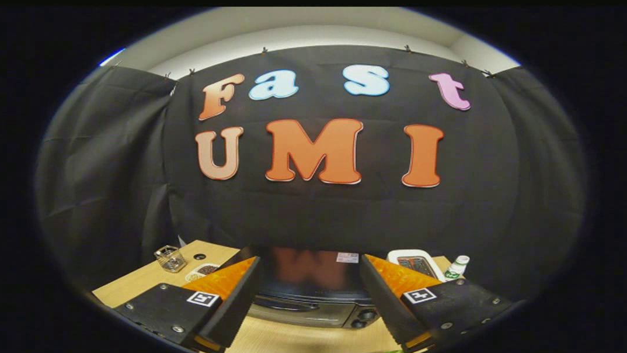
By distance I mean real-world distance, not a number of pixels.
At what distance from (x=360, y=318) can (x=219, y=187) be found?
811mm

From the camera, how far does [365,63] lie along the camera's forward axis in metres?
0.668

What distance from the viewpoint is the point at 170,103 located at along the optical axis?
86.5 cm

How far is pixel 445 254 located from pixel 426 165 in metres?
0.463

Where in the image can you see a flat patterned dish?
[201, 271]

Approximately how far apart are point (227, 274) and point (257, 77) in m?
0.910

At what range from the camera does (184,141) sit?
85.3 centimetres

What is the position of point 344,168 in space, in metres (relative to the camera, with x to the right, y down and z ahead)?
(0.115, -0.034, 0.699)

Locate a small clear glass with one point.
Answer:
(169,258)

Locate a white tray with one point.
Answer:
[414, 262]

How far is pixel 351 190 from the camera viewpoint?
0.700 m

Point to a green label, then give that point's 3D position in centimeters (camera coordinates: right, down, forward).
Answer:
(457, 267), at (37.6, 25.5, 33.2)

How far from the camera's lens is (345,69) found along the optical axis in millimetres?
683

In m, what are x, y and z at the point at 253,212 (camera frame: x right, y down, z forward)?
(-0.260, 0.175, 0.787)

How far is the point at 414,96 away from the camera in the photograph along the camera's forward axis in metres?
0.643

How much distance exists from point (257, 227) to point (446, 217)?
2.681 ft

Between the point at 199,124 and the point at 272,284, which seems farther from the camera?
the point at 199,124

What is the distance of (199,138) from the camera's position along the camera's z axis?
0.824m

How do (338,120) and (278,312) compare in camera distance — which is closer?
(278,312)

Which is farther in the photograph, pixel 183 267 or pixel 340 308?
pixel 183 267

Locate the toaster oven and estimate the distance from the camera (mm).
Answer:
[312,293], 309 mm

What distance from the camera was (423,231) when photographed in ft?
2.143

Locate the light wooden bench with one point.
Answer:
(282, 341)
